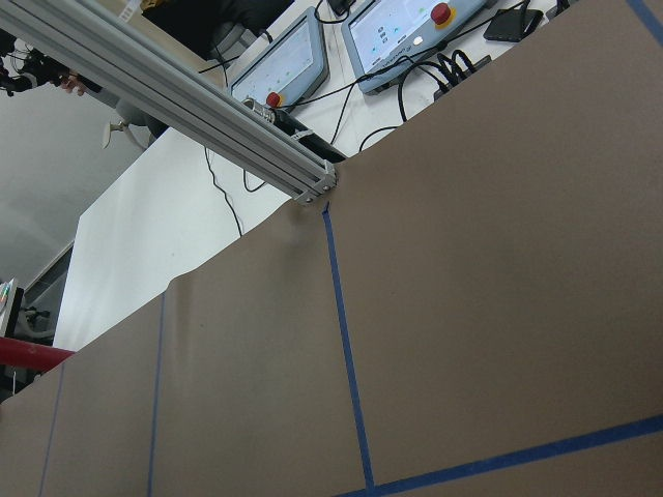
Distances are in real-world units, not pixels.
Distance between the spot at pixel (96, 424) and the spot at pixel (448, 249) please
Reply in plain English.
Approximately 74.2cm.
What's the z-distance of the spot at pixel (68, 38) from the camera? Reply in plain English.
I'd estimate 43.0cm.
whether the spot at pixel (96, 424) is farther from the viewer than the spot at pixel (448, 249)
yes
